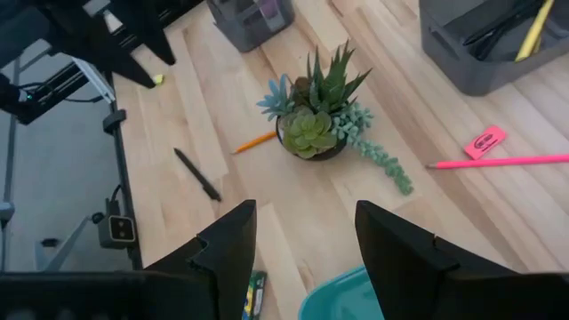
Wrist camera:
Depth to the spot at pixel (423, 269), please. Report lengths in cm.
About 7 cm.
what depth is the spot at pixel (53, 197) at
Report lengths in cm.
That's 186 cm.
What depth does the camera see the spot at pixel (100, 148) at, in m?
That's 1.85 m.
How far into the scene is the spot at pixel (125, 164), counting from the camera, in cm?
I'd say 56 cm.
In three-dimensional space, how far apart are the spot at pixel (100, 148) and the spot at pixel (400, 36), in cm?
Straight line: 195 cm.
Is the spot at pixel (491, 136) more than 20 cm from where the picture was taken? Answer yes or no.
Yes
